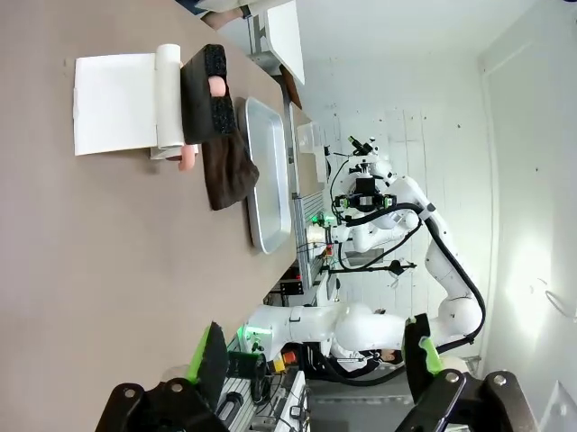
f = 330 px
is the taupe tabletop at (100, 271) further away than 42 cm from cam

No

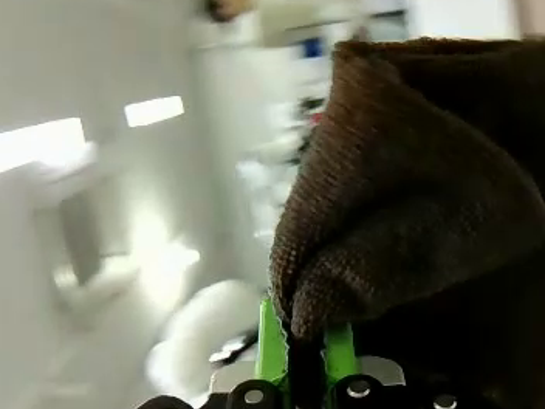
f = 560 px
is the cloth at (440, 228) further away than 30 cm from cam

No

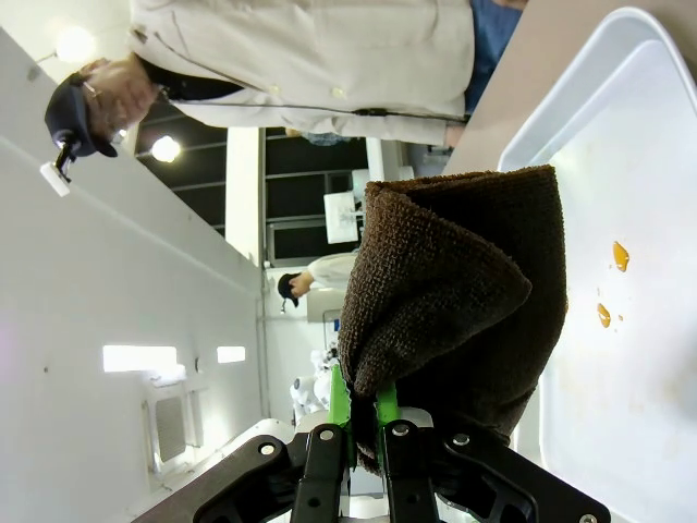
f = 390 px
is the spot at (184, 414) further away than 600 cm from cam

No

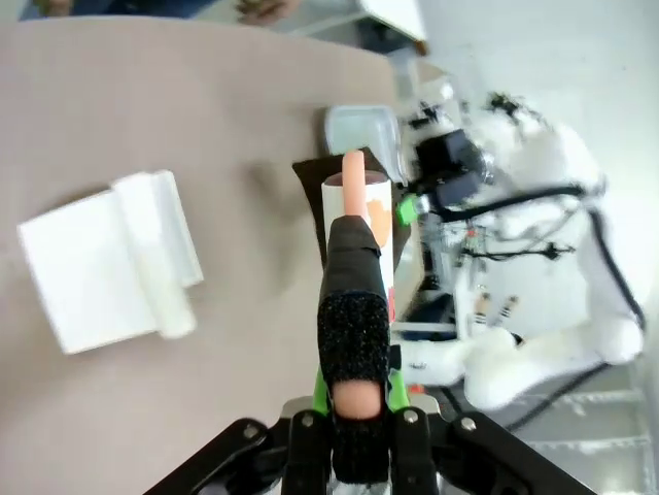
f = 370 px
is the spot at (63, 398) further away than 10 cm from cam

Yes

